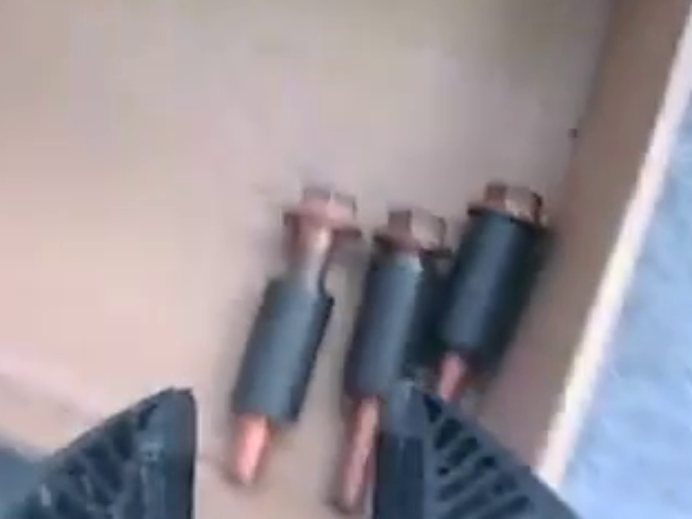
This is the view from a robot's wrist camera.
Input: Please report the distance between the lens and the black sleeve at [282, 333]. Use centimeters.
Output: 23.1 cm.
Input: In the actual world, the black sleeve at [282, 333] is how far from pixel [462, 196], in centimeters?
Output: 6.0 cm.
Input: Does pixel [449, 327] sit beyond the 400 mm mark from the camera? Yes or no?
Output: No.
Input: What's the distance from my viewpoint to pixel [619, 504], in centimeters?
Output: 24.5 cm.
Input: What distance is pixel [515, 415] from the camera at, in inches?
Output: 8.3 in.
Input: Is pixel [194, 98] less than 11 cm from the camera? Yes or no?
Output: No.
